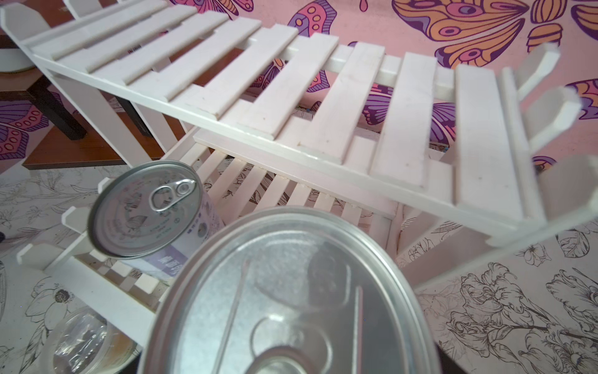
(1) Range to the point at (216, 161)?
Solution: around 0.28 m
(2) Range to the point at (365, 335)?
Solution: around 0.06 m
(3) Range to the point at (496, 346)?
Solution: around 0.28 m
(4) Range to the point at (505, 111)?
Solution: around 0.10 m
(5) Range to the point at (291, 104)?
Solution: around 0.10 m
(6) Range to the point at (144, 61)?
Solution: around 0.13 m
